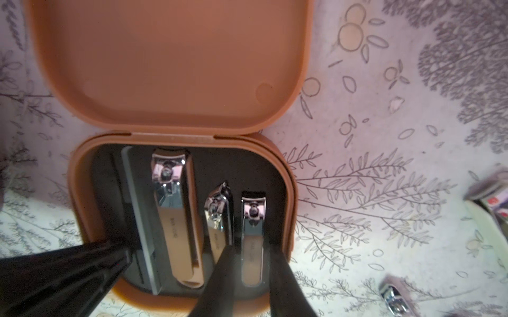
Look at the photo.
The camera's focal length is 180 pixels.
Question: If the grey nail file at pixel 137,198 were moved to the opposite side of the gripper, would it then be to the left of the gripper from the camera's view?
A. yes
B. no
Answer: B

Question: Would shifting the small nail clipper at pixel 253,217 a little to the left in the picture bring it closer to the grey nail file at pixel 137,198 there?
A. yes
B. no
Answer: A

